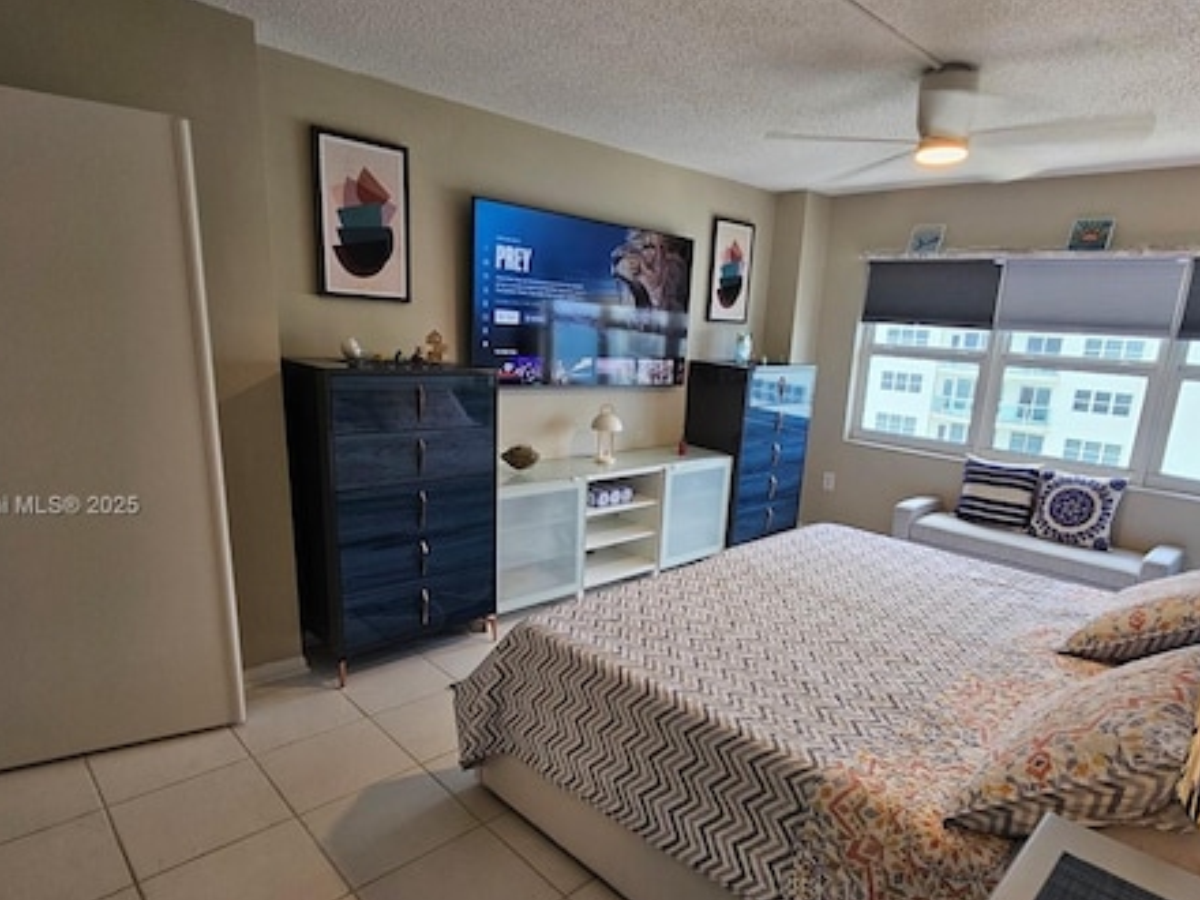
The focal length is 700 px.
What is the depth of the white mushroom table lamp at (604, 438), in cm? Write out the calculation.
Edges: (612, 407), (597, 462)
Actual span: about 31.6 cm
Apparent span = sqrt((612 - 597)^2 + (462 - 407)^2) = 57 px
Distance = focal length * actual span / apparent span = 700 * 31.6 / 57 = 388.1 cm
